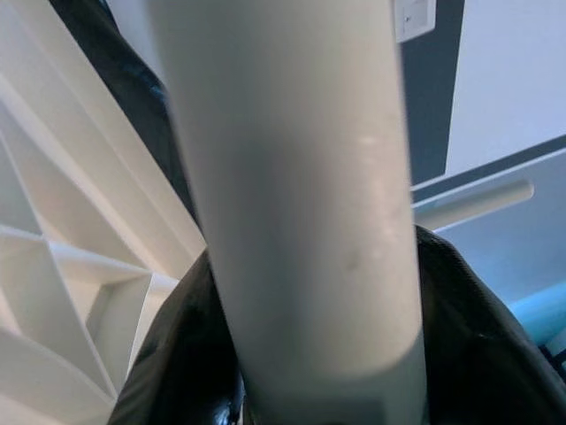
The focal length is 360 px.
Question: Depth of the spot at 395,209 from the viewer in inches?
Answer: That's 2.2 in.

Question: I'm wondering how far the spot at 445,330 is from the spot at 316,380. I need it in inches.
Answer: That's roughly 0.9 in.

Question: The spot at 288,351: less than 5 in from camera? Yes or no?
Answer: yes

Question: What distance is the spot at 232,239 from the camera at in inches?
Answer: The camera is 2.2 in from the spot at 232,239.

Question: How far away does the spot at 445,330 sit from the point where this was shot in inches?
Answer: 2.4 in or so.

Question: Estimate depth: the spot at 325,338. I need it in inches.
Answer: That's 2.2 in.

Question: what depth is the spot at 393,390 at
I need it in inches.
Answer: Approximately 2.3 in.

